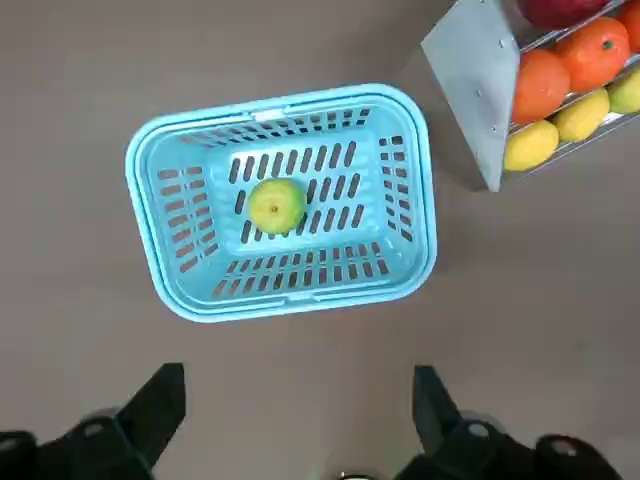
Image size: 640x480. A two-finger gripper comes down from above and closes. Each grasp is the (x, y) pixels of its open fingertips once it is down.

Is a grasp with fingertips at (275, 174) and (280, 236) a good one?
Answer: Yes

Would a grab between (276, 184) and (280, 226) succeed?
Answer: No

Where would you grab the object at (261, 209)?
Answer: [[253, 183], [300, 226]]

